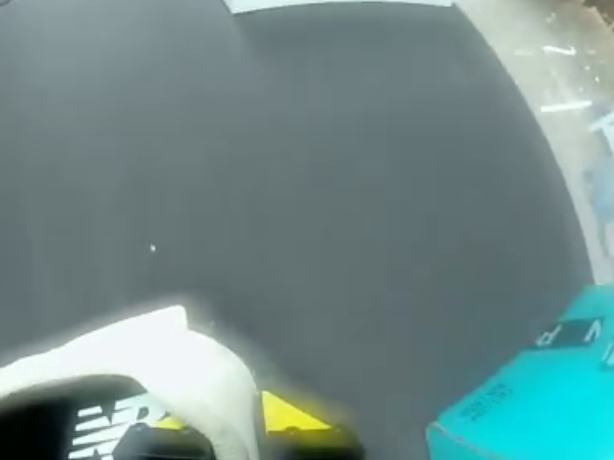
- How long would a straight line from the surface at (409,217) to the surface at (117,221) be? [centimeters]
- 21.0 cm
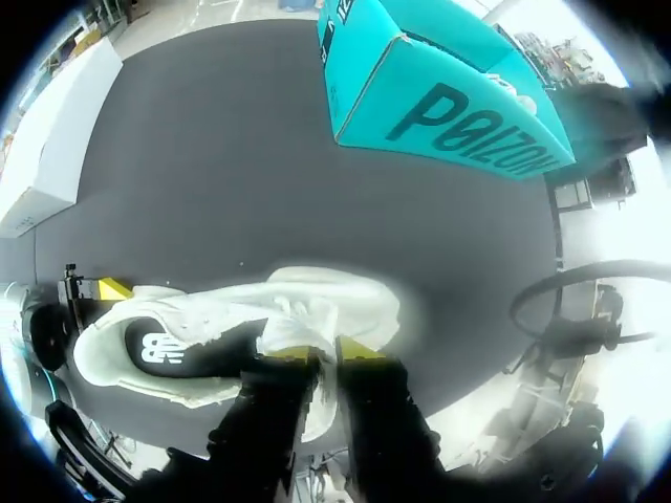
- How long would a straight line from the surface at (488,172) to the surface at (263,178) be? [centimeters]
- 35.4 cm
